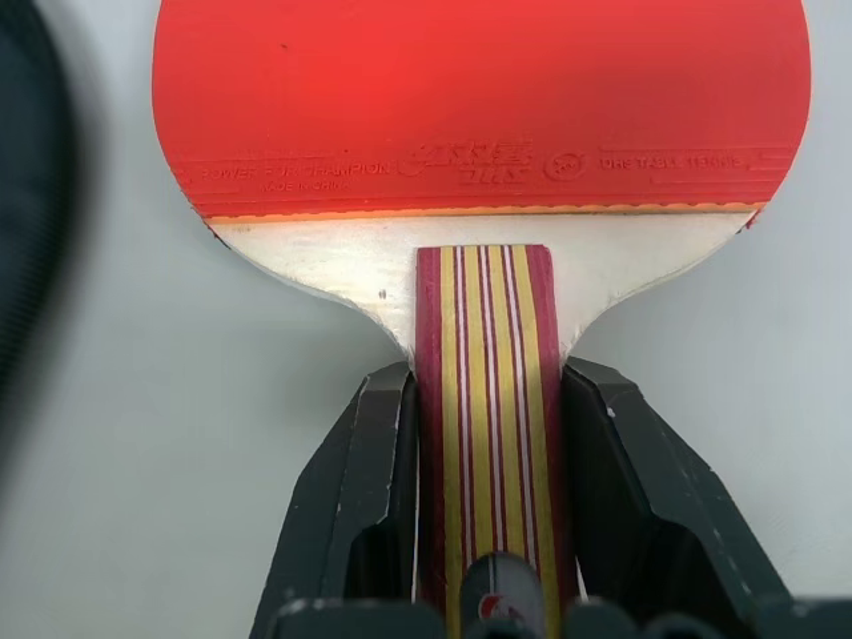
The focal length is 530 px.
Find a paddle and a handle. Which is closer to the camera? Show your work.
Paddle: pixel (479, 100), depth ≈ 10.5 cm
Handle: pixel (485, 400), depth ≈ 8.2 cm
Depths: 8.2 < 10.5
Answer: handle
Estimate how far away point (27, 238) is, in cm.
11.8
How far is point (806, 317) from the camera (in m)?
0.118
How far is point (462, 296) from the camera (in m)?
0.093
